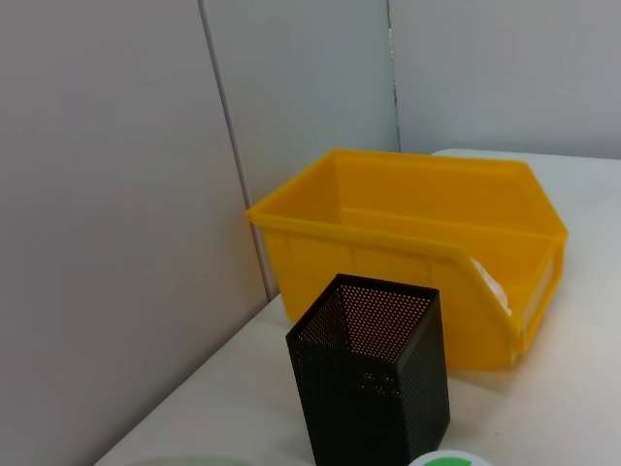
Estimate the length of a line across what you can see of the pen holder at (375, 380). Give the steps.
Actual size ~ 9.6 cm
Edge pixels: (295, 376), (444, 363)
Size in the image = sqrt((444 - 295)**2 + (376 - 363)**2) = 150 px
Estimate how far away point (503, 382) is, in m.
0.437
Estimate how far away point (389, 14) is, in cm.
81.0
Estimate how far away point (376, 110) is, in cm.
80.5
